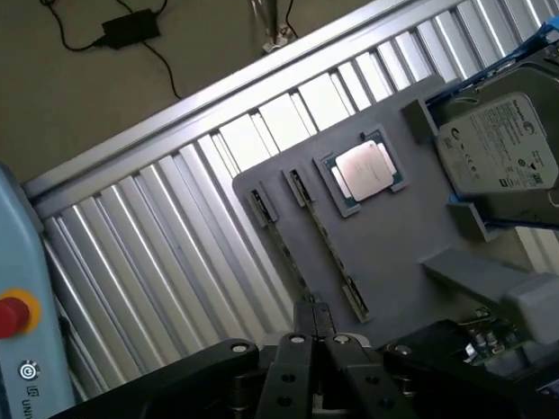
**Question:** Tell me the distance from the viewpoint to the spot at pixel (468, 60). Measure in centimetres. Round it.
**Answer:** 31cm.

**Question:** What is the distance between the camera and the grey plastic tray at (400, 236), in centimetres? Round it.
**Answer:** 31cm.

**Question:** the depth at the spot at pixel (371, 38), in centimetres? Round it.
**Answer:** 31cm.

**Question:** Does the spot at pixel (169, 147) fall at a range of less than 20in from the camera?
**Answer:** Yes.

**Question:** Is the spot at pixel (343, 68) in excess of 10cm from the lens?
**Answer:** Yes.

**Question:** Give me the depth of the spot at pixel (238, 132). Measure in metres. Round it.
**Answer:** 0.32m.

